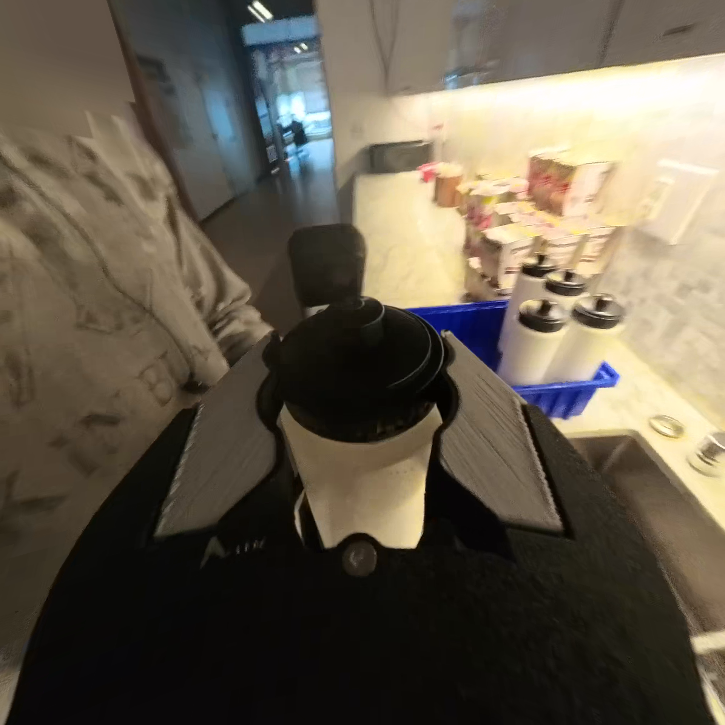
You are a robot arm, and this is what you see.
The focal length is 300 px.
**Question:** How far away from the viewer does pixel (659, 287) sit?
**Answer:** Pixel (659, 287) sits about 59 centimetres away.

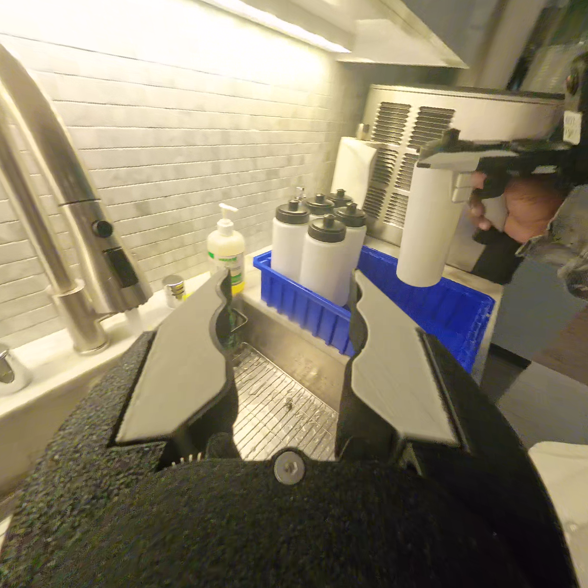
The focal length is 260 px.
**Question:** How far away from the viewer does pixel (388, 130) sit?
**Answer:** Pixel (388, 130) sits about 81 centimetres away.

